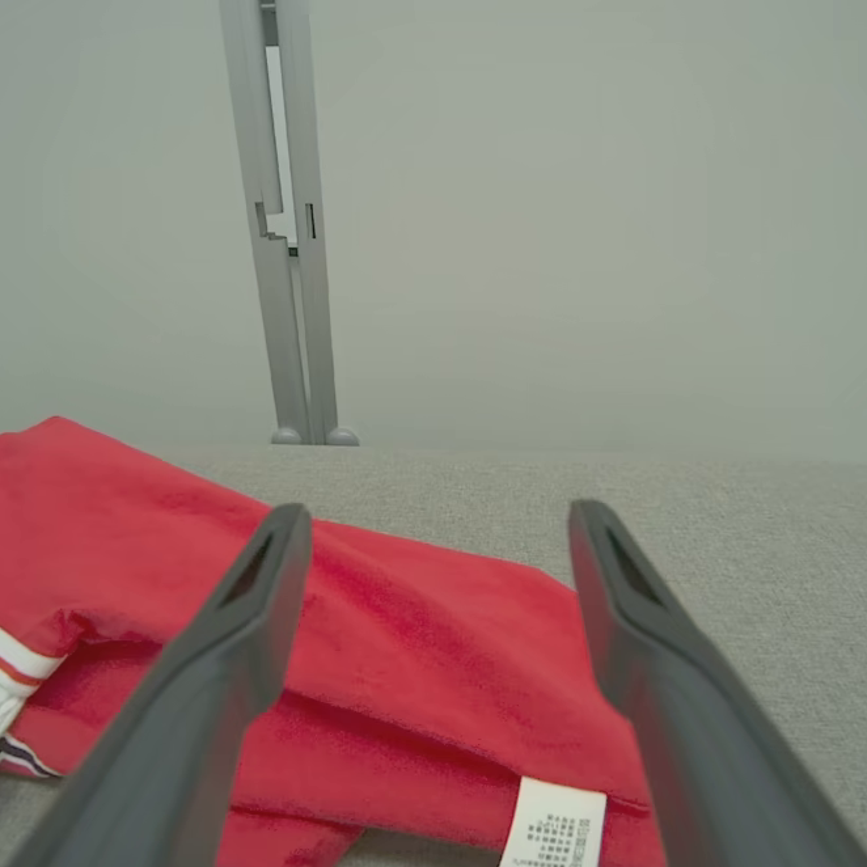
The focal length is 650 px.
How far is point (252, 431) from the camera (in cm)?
81.1
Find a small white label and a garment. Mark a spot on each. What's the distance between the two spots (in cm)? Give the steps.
Small white label: at (550, 855), depth ≈ 18.0 cm
Garment: at (43, 567), depth ≈ 27.5 cm
Offset in the image plane ≈ 20.7 cm
Depth offset = 27.5 − 18.0 = 9.5 cm
Straight-line distance = √(offset in the image plane² + depth offset²) = √(20.7² + 9.5²) = 22.8 cm
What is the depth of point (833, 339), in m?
0.70
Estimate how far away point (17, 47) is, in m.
0.62
